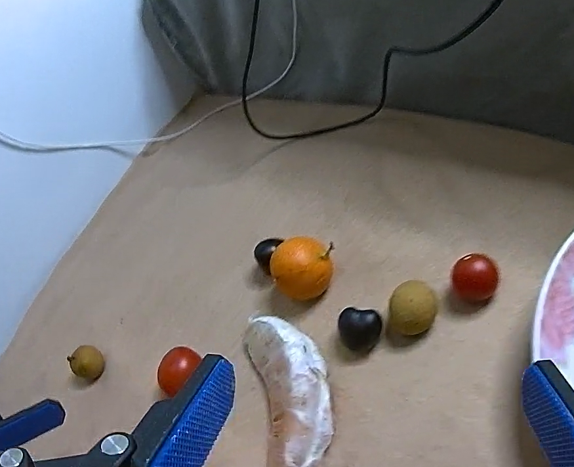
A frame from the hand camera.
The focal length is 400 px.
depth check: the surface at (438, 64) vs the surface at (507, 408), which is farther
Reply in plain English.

Looking at the surface at (438, 64) and the surface at (507, 408), the one further back is the surface at (438, 64).

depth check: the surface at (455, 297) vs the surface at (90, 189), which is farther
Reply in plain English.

Looking at the surface at (455, 297) and the surface at (90, 189), the one further back is the surface at (90, 189).

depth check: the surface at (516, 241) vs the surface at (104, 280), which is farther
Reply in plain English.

Looking at the surface at (516, 241) and the surface at (104, 280), the one further back is the surface at (104, 280).

